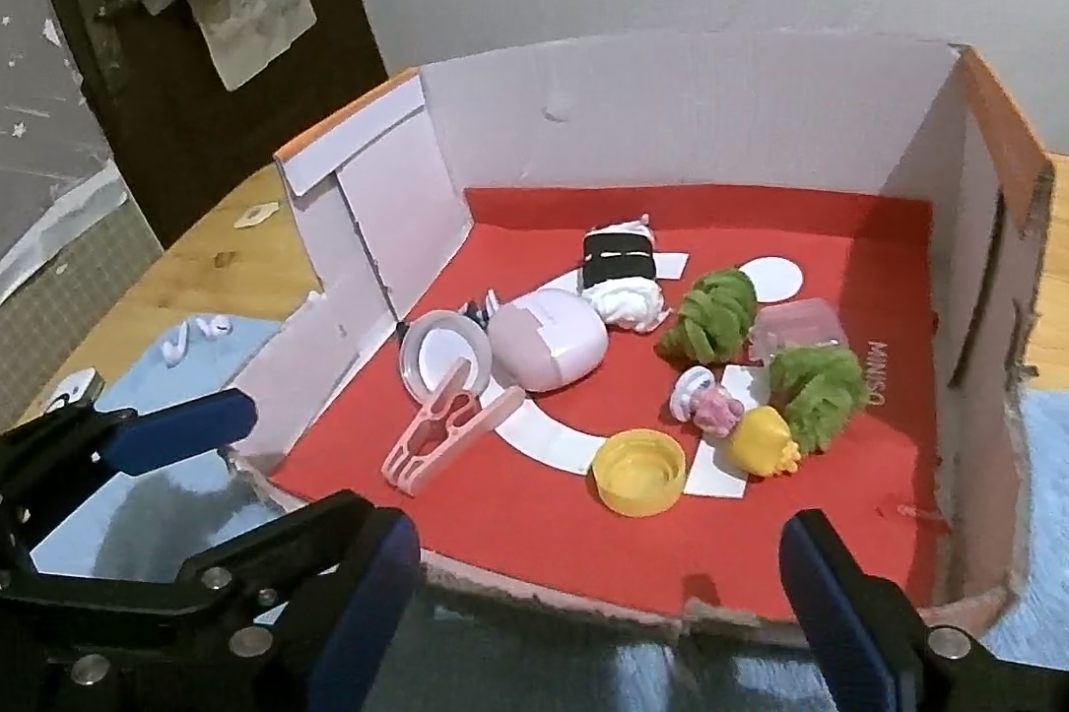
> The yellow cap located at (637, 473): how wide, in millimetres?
That'd be about 33 millimetres.
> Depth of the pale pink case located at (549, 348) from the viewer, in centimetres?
That's 23.4 centimetres.
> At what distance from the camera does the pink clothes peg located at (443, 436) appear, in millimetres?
Approximately 228 millimetres.
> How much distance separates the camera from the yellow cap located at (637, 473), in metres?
0.203 metres.
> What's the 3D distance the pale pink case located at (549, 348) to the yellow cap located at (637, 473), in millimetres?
62 millimetres
